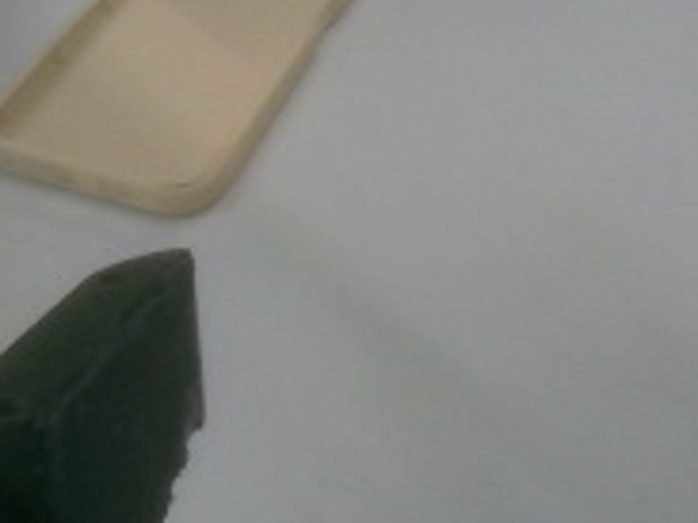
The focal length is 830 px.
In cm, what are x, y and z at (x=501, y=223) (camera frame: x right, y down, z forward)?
(4.7, -1.2, 25.3)

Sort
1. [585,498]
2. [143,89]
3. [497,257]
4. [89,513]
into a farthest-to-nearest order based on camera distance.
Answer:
1. [143,89]
2. [497,257]
3. [585,498]
4. [89,513]

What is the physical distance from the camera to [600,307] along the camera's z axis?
23.3 centimetres

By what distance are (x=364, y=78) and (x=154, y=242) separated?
0.314ft

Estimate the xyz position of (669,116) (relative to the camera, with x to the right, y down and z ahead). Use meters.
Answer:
(0.112, -0.051, 0.279)

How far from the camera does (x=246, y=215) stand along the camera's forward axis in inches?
10.13

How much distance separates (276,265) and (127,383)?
6.57 inches

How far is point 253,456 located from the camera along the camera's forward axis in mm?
210

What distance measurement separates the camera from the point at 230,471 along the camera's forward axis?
0.208 meters

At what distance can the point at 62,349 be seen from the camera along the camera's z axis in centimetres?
7.7

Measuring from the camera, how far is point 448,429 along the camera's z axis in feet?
0.698

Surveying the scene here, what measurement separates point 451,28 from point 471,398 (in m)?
0.155

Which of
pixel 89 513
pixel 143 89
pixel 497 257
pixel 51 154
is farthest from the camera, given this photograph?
pixel 143 89

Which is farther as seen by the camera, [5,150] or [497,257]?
[5,150]

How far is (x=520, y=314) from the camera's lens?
0.764ft

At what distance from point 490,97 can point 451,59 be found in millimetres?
24

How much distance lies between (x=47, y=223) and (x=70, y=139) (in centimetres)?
3.3

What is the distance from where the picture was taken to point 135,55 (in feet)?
0.984

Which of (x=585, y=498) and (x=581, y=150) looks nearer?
(x=585, y=498)

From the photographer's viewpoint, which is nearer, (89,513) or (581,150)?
(89,513)

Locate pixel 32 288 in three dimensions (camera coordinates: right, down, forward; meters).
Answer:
(-0.088, 0.007, 0.243)

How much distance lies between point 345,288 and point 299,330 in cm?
1.9

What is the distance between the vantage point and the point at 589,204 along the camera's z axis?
25.7 cm
